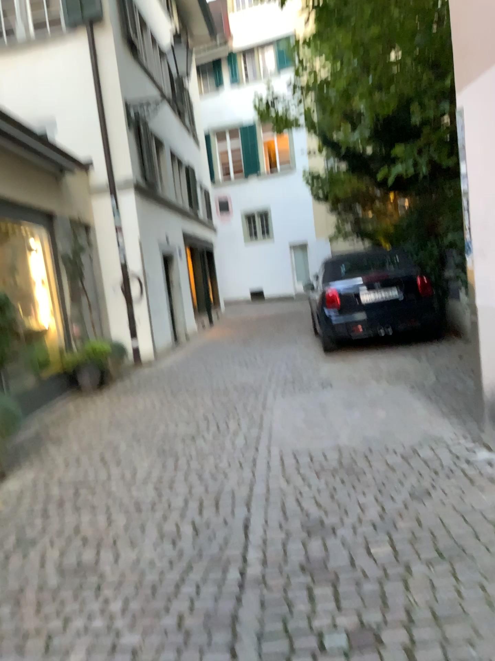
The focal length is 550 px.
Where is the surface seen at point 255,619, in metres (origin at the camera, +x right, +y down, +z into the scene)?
(0.03, 1.10, 2.06)

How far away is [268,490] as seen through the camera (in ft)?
10.6

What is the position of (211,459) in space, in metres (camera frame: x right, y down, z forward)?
(-0.25, 0.96, 3.87)

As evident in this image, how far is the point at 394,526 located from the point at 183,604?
41.0 inches

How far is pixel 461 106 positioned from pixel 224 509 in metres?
2.70

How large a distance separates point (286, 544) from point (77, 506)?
54.0 inches

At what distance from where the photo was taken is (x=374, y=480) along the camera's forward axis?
3.16 meters

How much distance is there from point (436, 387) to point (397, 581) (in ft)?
10.0

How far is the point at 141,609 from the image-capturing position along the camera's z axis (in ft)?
7.16

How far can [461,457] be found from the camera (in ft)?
10.9

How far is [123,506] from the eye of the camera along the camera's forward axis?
320 cm

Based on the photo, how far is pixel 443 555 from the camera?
7.56ft

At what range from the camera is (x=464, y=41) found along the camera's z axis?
3.08 m

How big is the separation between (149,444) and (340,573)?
2338mm

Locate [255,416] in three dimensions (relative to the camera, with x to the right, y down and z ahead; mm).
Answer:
(79, 818, 4887)

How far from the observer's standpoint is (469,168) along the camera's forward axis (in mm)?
3229

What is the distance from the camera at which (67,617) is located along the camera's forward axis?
2.17m
